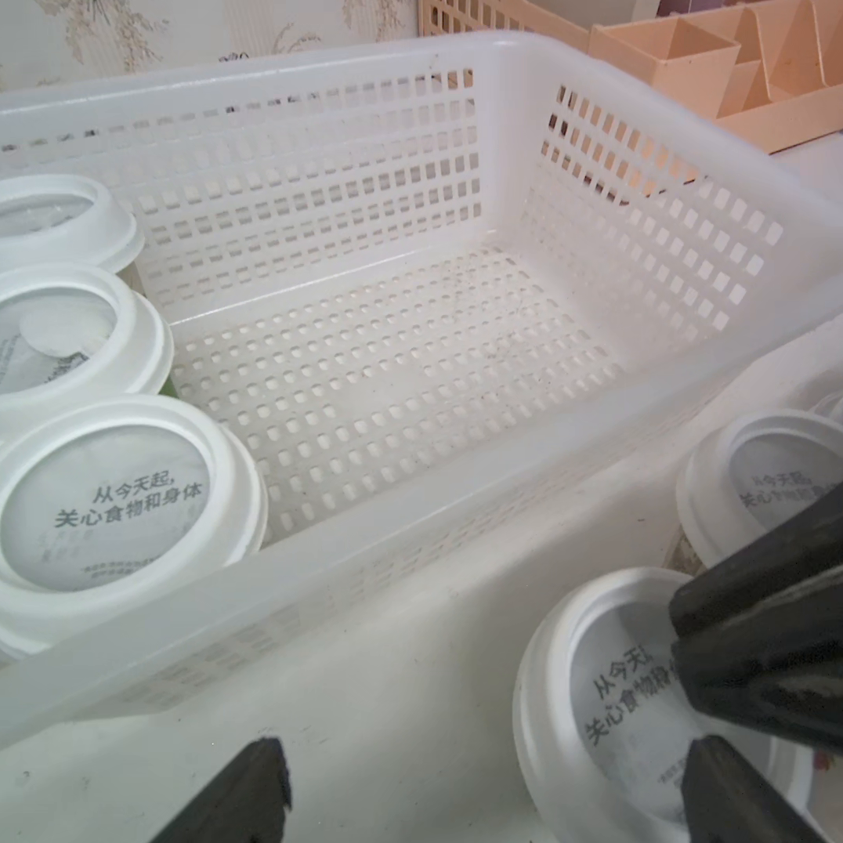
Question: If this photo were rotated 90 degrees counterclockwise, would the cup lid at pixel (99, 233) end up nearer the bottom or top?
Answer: Bottom.

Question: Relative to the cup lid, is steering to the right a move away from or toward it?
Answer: Away from.

